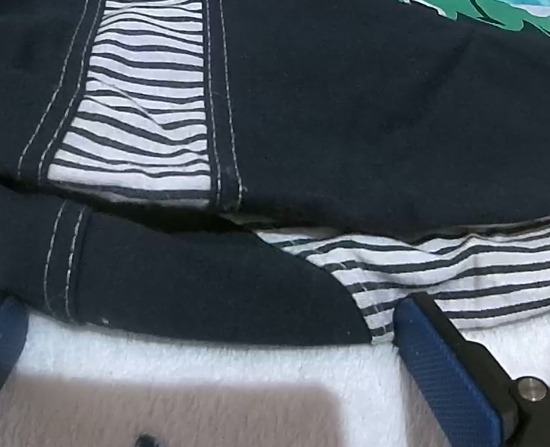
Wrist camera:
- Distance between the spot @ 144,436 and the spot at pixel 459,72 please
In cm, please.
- 14.7 centimetres
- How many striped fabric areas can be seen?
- Two
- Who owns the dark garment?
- The photo doesn't show who owns it.
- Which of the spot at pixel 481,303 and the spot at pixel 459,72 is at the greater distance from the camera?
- the spot at pixel 459,72
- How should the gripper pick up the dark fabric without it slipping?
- Pinch a fold of it firmly
